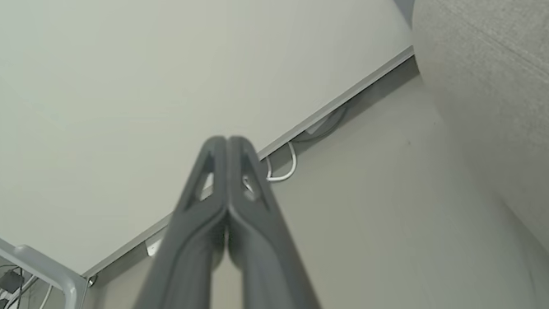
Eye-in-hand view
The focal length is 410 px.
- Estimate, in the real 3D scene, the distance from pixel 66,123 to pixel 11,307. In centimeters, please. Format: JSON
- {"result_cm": 86}
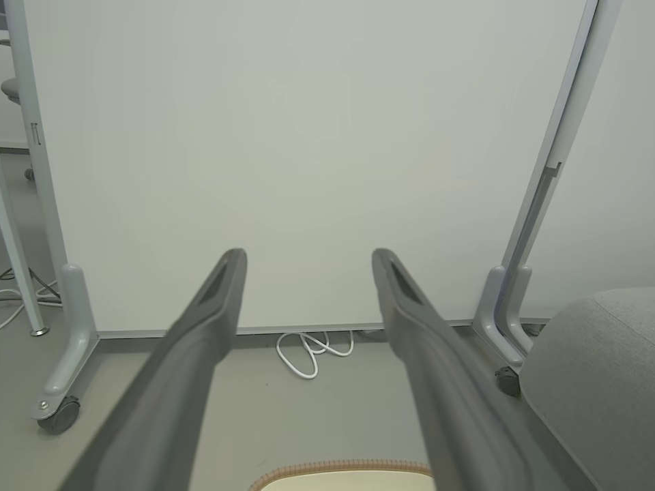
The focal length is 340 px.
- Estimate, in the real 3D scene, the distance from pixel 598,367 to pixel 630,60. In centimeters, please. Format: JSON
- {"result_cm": 63}
